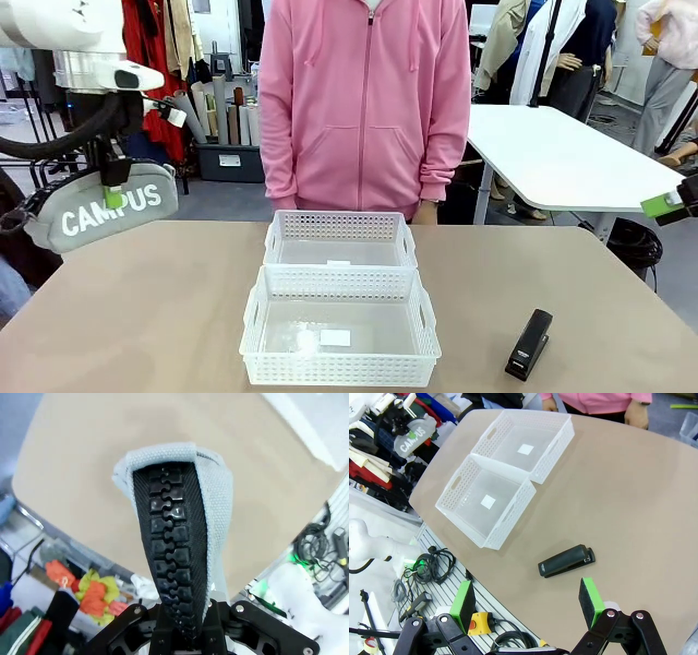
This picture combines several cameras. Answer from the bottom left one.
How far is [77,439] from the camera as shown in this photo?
0.29 meters

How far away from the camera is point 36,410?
0.843ft

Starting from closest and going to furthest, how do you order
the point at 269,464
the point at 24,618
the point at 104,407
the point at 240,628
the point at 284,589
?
the point at 240,628 → the point at 104,407 → the point at 269,464 → the point at 284,589 → the point at 24,618

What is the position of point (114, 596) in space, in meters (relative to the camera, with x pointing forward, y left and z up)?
(1.443, 0.475, -0.540)

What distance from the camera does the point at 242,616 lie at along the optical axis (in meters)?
0.09

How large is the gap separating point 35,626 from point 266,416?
1.31 metres

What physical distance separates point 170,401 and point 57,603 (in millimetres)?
1444

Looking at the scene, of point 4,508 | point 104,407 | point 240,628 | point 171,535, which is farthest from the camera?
point 4,508

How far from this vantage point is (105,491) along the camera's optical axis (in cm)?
34.1

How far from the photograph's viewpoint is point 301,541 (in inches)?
20.98

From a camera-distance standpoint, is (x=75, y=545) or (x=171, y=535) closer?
(x=171, y=535)

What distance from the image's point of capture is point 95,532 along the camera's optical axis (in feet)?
1.25

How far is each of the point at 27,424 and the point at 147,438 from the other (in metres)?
1.38

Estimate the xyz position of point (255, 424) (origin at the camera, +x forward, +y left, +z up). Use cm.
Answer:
(28.7, -13.7, 17.4)

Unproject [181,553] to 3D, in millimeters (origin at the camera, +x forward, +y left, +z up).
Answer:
(72, -2, -10)

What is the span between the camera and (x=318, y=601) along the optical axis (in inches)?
17.55

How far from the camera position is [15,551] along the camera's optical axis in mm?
1486

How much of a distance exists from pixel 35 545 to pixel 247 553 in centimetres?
167.8

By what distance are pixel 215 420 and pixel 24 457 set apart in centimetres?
37.1

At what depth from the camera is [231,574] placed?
436 millimetres

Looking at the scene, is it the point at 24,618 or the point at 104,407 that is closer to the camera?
the point at 104,407

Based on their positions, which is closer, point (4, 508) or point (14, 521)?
point (4, 508)

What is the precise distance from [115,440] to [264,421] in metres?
0.26
